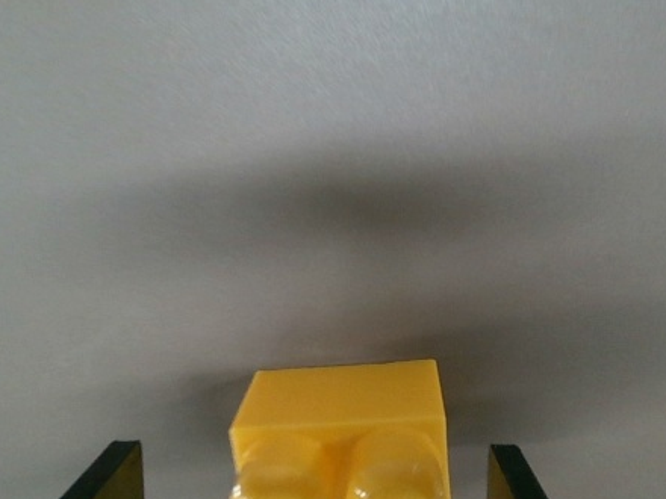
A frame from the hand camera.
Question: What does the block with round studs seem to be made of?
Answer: It seems to be made of shiny plastic.

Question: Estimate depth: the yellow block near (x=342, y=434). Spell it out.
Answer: Seventeen centimetres

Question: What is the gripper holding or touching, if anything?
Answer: Nothing that can be seen

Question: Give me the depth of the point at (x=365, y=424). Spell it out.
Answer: Seventeen centimetres

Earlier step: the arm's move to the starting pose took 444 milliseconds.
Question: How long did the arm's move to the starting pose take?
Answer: The move to the starting pose took 444 milliseconds.

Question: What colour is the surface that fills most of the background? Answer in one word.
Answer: Grey

